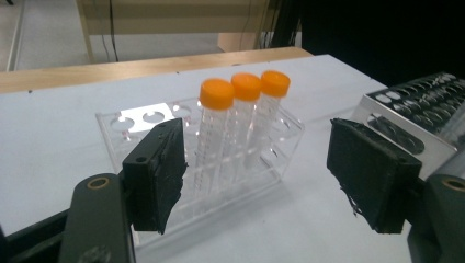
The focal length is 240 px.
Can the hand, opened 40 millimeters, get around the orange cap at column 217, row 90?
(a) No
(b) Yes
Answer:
b
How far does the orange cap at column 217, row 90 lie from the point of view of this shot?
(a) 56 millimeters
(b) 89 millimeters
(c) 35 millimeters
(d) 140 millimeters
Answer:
d
